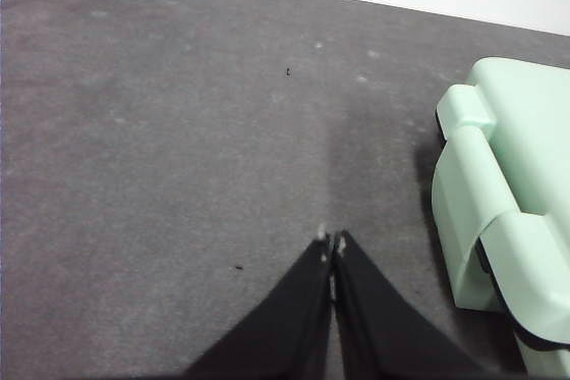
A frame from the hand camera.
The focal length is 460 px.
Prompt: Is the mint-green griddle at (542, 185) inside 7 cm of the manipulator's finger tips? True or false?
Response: false

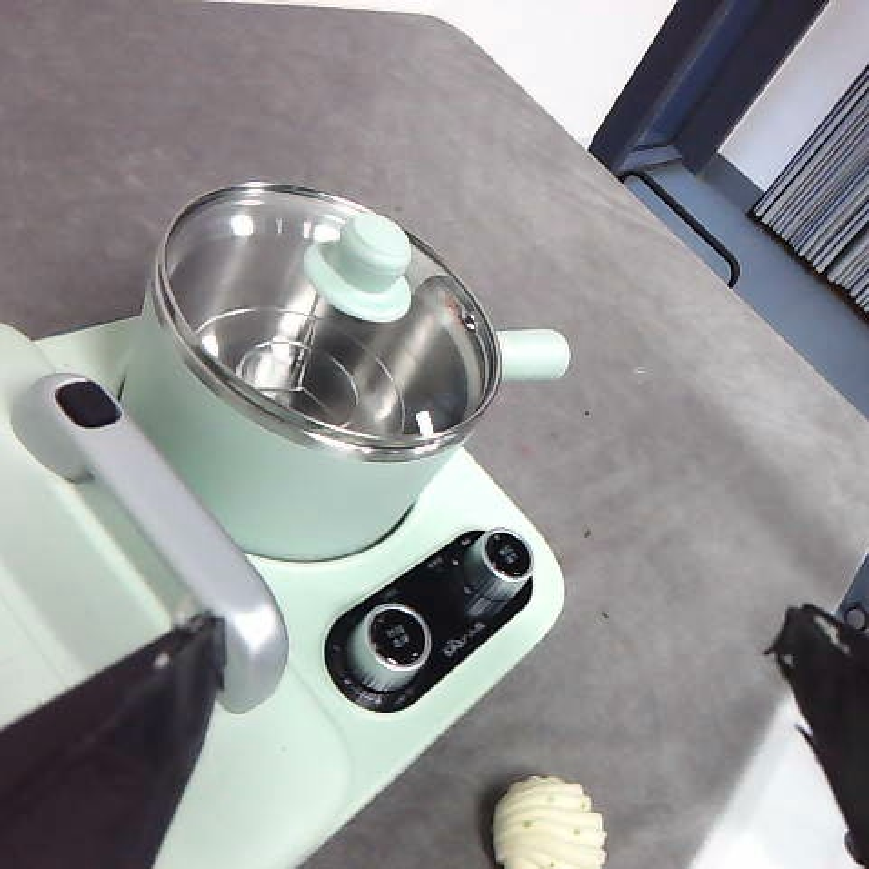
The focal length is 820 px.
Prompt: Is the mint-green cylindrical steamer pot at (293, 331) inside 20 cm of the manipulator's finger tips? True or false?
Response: false

